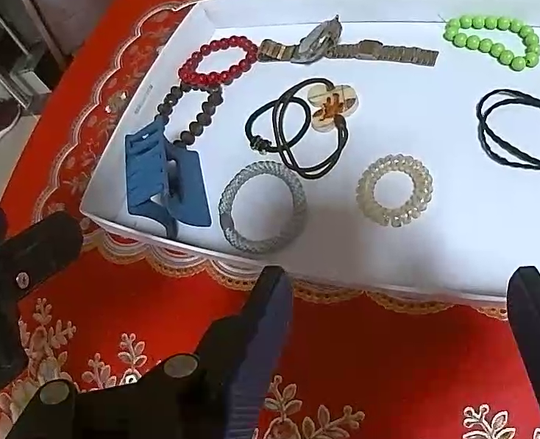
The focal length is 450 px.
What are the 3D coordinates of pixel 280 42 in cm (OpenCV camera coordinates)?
(0.4, -13.7, 33.8)

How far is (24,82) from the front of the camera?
2.016m

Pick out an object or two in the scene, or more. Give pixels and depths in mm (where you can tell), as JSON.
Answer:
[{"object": "watch", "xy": [345, 50], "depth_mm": 304}, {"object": "red bead bracelet", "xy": [218, 68]}, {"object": "black hair ties", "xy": [292, 124]}, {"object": "grey ring", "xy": [260, 211]}]

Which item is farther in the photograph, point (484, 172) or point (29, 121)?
point (29, 121)

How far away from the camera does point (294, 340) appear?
23.2cm

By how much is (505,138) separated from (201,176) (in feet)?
0.630

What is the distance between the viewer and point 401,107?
26.4cm

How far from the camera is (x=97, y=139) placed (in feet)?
1.244

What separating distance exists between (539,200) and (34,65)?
2.290 m

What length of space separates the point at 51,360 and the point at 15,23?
2225 mm

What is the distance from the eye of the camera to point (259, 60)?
0.333 metres

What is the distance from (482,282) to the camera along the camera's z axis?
201mm

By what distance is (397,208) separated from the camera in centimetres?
23.7

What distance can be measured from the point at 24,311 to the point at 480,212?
34.0 cm

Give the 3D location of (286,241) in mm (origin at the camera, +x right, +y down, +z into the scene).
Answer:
(9, 12, 255)

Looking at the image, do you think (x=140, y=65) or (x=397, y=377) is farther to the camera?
(x=140, y=65)

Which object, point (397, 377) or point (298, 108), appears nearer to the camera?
point (397, 377)

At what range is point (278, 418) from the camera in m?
0.217
